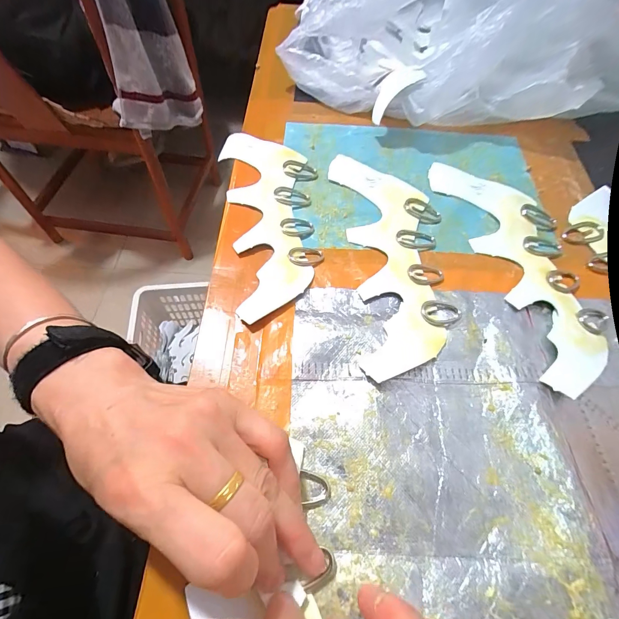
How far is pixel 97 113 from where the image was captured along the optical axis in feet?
2.947

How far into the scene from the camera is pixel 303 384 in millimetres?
216

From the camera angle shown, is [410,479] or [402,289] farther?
[402,289]

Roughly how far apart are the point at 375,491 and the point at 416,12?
58.3 centimetres

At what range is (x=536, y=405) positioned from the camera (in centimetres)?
21.3

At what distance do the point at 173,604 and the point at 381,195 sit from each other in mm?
321

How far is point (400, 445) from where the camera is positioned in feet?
0.648

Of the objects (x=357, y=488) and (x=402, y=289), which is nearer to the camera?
(x=357, y=488)

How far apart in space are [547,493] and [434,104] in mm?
342

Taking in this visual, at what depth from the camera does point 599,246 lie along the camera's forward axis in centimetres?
29.0

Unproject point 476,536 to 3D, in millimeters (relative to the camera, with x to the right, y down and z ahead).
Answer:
(89, 121, 177)

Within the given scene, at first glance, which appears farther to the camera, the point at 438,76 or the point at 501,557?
the point at 438,76

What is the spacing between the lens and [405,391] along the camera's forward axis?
0.217 metres

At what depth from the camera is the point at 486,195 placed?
1.048ft

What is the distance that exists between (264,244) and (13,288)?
0.178 meters

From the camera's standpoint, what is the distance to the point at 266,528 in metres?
0.131

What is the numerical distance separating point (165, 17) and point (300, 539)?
1038mm

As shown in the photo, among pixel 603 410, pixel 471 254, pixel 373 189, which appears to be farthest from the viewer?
pixel 373 189

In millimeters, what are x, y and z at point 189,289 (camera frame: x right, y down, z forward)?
(-324, -52, 887)

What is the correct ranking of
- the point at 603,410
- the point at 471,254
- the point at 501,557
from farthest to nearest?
the point at 471,254 > the point at 603,410 > the point at 501,557

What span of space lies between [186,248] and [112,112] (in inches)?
17.99

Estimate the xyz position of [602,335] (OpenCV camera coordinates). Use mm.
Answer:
(206, 19, 243)

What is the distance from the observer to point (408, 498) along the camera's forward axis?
183mm
